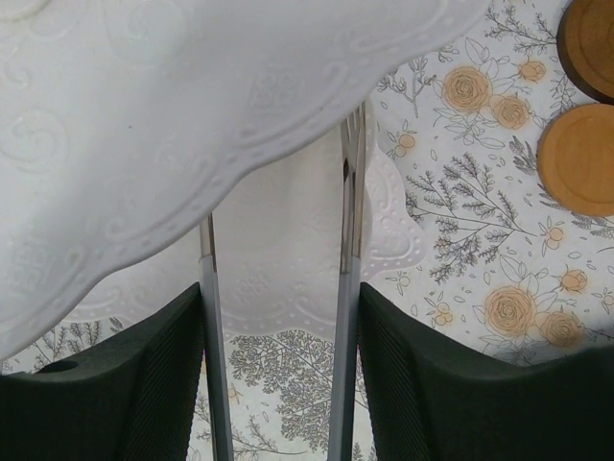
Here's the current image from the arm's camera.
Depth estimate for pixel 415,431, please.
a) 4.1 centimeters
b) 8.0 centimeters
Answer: b)
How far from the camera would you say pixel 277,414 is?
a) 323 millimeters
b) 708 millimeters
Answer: a)
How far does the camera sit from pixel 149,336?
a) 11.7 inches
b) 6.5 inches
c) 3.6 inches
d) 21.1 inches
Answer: c)
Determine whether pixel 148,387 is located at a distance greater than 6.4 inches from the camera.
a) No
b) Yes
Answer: a)
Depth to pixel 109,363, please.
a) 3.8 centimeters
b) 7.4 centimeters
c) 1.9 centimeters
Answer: b)
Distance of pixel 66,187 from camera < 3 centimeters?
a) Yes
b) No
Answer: b)
